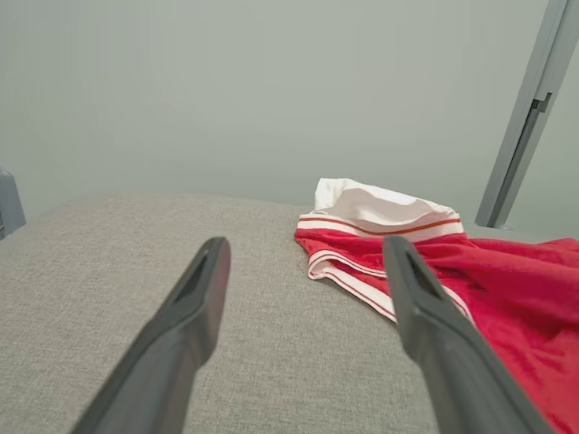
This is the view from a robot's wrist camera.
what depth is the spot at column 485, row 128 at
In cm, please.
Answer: 67.0 centimetres.
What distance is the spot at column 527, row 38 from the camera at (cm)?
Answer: 59.4 centimetres.
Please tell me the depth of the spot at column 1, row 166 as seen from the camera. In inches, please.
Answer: 31.1 inches.
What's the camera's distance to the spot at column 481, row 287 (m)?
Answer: 0.304 metres.
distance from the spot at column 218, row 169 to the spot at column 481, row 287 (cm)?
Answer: 55.3 centimetres.
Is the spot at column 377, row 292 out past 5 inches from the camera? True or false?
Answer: True.
